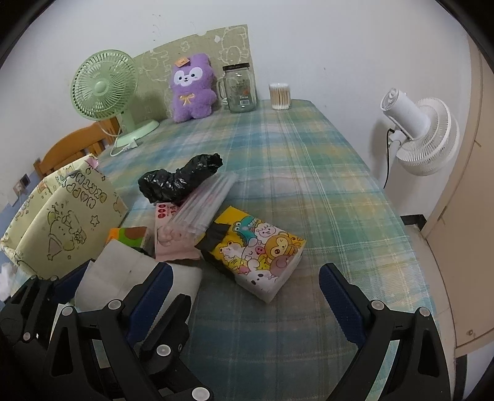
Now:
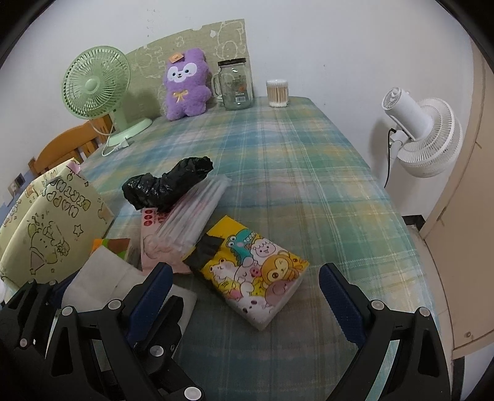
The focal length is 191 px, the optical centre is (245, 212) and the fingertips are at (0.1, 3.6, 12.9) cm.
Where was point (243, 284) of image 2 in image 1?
[249, 261]
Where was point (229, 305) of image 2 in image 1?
[238, 283]
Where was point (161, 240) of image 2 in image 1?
[177, 224]
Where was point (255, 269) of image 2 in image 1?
[259, 248]
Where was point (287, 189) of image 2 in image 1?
[289, 183]
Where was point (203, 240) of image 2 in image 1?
[212, 227]
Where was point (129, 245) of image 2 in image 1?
[146, 233]
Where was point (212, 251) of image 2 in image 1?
[220, 236]
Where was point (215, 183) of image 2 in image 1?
[224, 179]
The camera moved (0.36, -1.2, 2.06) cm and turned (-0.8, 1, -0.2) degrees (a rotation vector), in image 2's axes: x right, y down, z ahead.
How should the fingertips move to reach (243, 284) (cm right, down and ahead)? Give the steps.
Same point in image 1: (249, 261)
Lens distortion: too large to triangulate
Estimated depth ≈ 10.9 cm
Right of the camera ≈ -0.1 cm
Down from the camera ≈ 4.4 cm
From the fingertips = (right, down, depth) - fingertips = (-0.1, 4.4, 10.9) - (0.1, 3.6, 12.9) = (-0.2, 0.8, -2.0) cm
If I closed now, would that point be between the fingertips? yes
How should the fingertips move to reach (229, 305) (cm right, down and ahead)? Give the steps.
Same point in image 1: (238, 283)
Lens distortion: too large to triangulate
Estimated depth ≈ 11.5 cm
Right of the camera ≈ -1.1 cm
Down from the camera ≈ 6.2 cm
From the fingertips = (right, down, depth) - fingertips = (-1.1, 6.2, 11.5) - (0.1, 3.6, 12.9) = (-1.2, 2.6, -1.4) cm
If I closed now, would that point be between the fingertips? no
